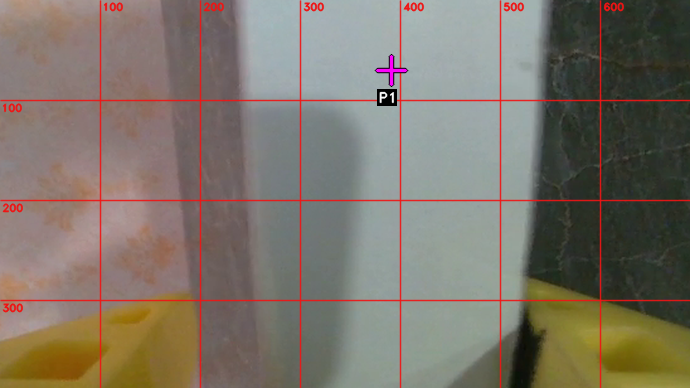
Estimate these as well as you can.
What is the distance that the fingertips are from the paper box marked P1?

0.05 m

